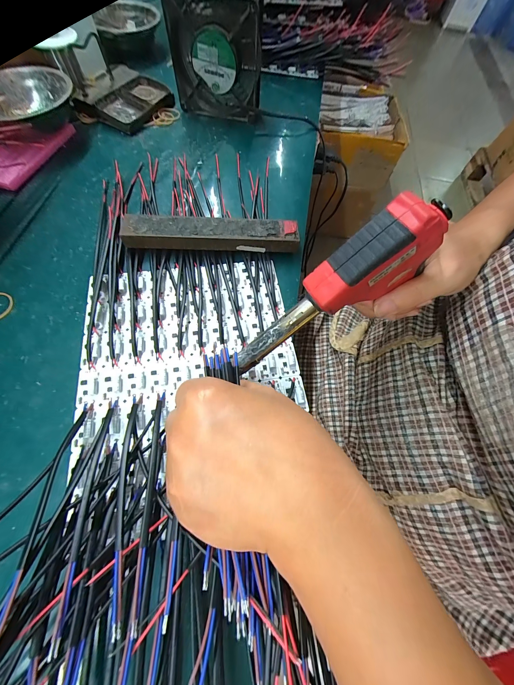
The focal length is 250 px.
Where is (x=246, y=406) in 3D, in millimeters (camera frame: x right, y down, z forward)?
(-6, 32, 127)

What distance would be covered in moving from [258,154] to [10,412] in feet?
1.42

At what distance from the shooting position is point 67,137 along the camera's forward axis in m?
0.36

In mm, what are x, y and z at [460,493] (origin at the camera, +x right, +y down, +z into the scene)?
(170, 126, 208)

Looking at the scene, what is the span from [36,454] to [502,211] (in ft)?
1.47

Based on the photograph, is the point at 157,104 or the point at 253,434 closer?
the point at 253,434

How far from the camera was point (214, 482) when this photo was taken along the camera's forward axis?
11.7cm

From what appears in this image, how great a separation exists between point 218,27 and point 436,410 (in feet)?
1.69

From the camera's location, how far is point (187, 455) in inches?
4.72

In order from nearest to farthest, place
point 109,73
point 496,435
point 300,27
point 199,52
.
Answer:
point 496,435 < point 199,52 < point 109,73 < point 300,27

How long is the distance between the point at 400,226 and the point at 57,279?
0.32 meters

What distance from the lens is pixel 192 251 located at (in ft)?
0.93

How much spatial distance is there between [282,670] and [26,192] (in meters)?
0.50

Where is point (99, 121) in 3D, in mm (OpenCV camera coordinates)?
(-240, -335, 380)

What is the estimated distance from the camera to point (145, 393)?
22.1 cm

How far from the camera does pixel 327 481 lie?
0.11 meters

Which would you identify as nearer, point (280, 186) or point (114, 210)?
point (114, 210)

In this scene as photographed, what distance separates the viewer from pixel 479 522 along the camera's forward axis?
204 mm

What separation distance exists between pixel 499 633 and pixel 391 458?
209 mm

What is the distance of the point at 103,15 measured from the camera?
1.518 feet

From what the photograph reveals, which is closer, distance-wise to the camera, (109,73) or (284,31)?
(109,73)

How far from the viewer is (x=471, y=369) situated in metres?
0.19

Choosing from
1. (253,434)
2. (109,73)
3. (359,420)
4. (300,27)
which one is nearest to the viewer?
(253,434)
